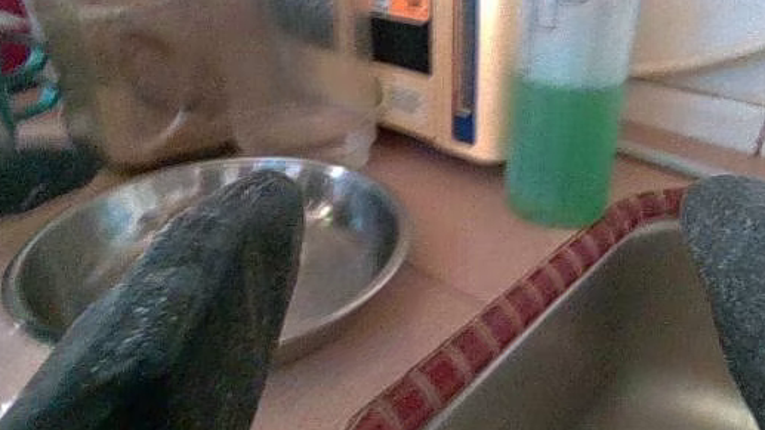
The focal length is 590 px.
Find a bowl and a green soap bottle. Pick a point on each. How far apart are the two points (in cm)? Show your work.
Bowl: at (335, 246), depth ≈ 29.6 cm
Green soap bottle: at (570, 68), depth ≈ 28.1 cm
Gap in the image plane ≈ 14.5 cm
Depth gap = 29.6 - 28.1 = 1.5 cm
Straight-line distance = √(gap in the image plane² + depth gap²) = √(14.5² + 1.5²) = 14.6 cm
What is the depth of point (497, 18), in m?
0.30
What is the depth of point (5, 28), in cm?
31.8
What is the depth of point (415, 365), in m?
0.23
